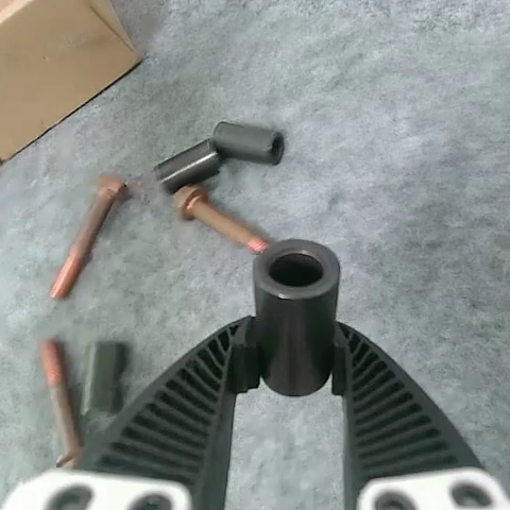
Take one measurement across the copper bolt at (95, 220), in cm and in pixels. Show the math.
True size ≈ 7.1 cm
Edges: (63, 298), (114, 177)
Size in pixels = √((114 − 63)² + (298 − 177)²) = 131 px
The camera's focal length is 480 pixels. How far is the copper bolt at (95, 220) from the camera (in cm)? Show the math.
Distance = focal length × true size ÷ size in pixels = 480 × 7.1 ÷ 131 = 26.0 cm
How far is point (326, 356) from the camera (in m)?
0.121
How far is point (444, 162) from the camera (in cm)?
22.9
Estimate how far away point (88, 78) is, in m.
0.288
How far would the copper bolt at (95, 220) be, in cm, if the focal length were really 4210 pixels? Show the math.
Distance = focal length × true size ÷ size in pixels = 4210 × 7.1 ÷ 131 = 228.2 cm
